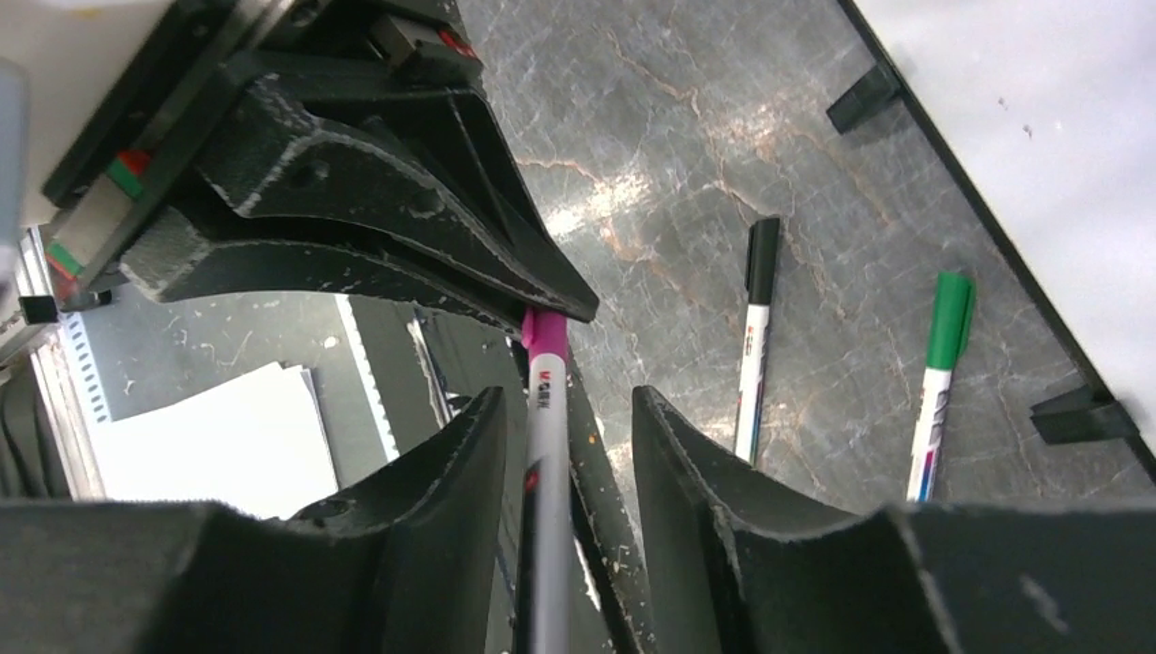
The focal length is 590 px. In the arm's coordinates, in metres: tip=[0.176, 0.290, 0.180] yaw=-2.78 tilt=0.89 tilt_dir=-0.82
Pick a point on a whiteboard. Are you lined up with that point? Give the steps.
Whiteboard: pixel (1029, 71)
Spot straight below the gripper: (570, 396)
Error right in the image ~ 0.115 m
Error up in the image ~ 0.099 m
Image right, in the arm's axes = (cos(yaw), sin(yaw)) = (cos(-2.78), sin(-2.78)) = (-0.935, -0.354)
Image up, in the arm's axes = (-sin(yaw), cos(yaw)) = (0.354, -0.935)
Move = error right * image right + error up * image up = 0.115 * (-0.935, -0.354) + 0.099 * (0.354, -0.935) = (-0.072, -0.133) m
Goal = tip + move = (0.176, 0.290) + (-0.072, -0.133) = (0.104, 0.157) m
Length of the move = sqrt((-0.072)**2 + (-0.133)**2) = 0.151 m
Lined up (within 0.02 m)? 0.151 >= 0.02, so no
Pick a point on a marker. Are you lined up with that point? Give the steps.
Marker: pixel (957, 289)
Spot straight below the gripper: (570, 396)
Error right in the image ~ 0.104 m
Error up in the image ~ 0.025 m
Image right, in the arm's axes = (cos(yaw), sin(yaw)) = (cos(-2.78), sin(-2.78)) = (-0.935, -0.354)
Image up, in the arm's axes = (-sin(yaw), cos(yaw)) = (0.354, -0.935)
Move = error right * image right + error up * image up = 0.104 * (-0.935, -0.354) + 0.025 * (0.354, -0.935) = (-0.088, -0.060) m
Goal = tip + move = (0.176, 0.290) + (-0.088, -0.060) = (0.088, 0.230) m
Length of the move = sqrt((-0.088)**2 + (-0.060)**2) = 0.107 m
Lined up (within 0.02 m)? 0.107 >= 0.02, so no
